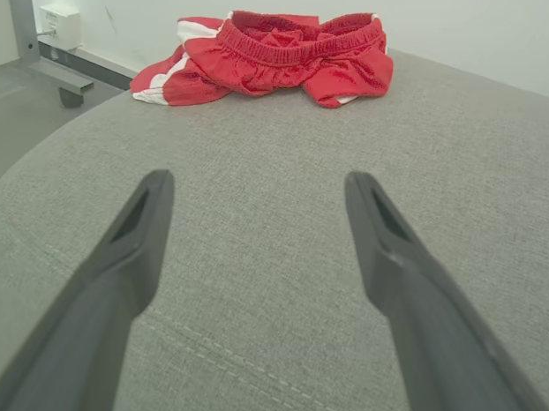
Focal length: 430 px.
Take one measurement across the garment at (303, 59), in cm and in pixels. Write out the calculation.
Actual span ≈ 21.5 cm
Opposite edges: (170, 57), (391, 61)
Apparent span = √((391 − 170)² + (61 − 57)²) = 221 px
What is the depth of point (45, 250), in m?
0.261
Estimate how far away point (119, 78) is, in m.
1.044
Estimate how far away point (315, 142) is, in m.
0.334
